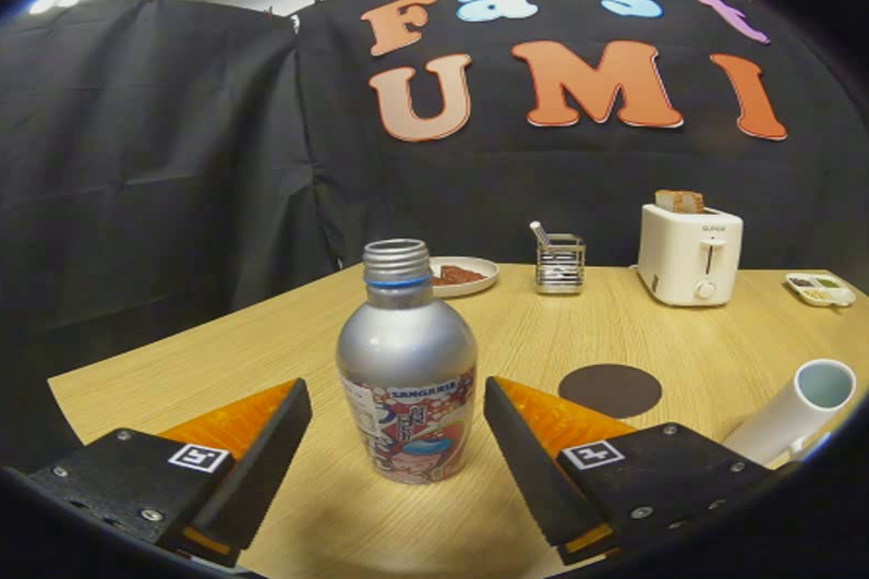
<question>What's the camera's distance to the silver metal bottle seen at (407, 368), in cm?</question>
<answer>15.5</answer>
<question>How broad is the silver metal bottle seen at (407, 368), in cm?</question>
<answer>6.9</answer>
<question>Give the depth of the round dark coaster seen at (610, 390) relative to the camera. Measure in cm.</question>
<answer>27.2</answer>
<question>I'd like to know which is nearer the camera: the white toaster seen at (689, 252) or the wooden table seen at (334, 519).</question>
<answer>wooden table</answer>
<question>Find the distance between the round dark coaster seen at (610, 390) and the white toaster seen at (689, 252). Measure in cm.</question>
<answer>30.1</answer>
